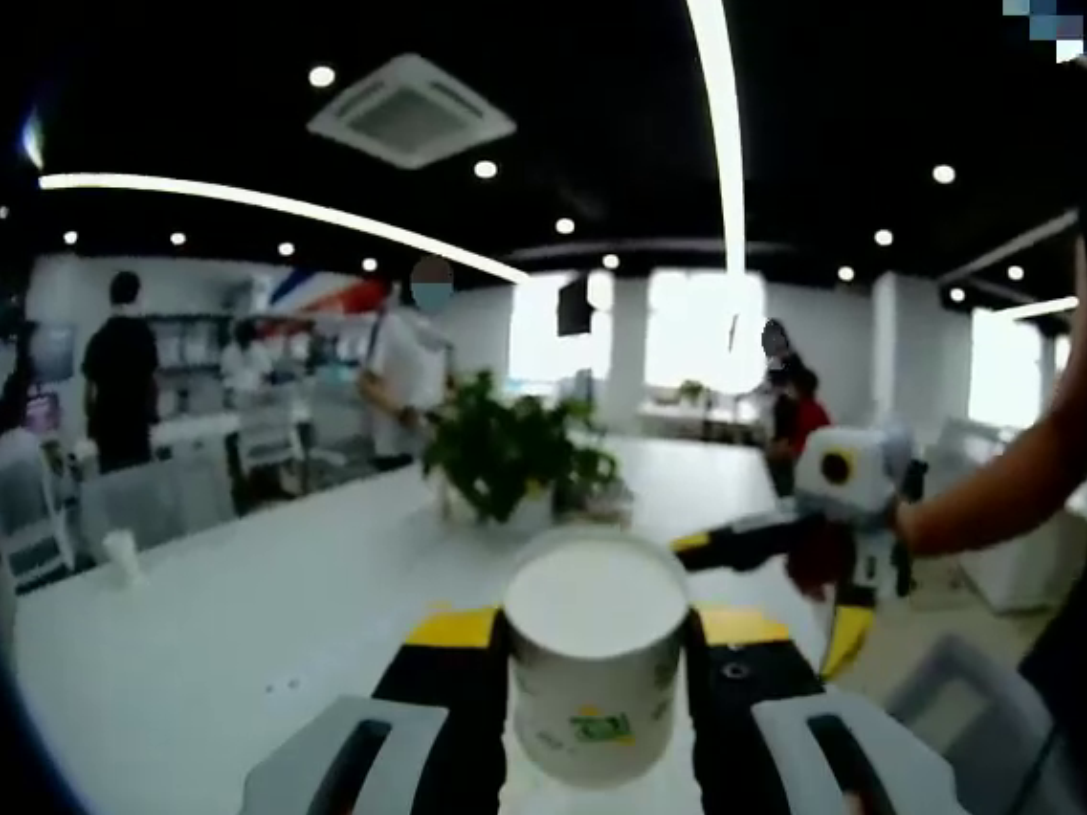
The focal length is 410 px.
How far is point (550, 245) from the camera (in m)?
4.793
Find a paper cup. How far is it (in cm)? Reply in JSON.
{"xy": [596, 605], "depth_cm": 9.9}
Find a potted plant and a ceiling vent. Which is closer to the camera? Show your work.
Potted plant: at (498, 452), depth: about 70.2 cm
Ceiling vent: at (410, 113), depth: about 148.6 cm
Compare the depths: 70.2 < 148.6
Closer: potted plant
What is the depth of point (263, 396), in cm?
212.6
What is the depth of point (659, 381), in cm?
527.5
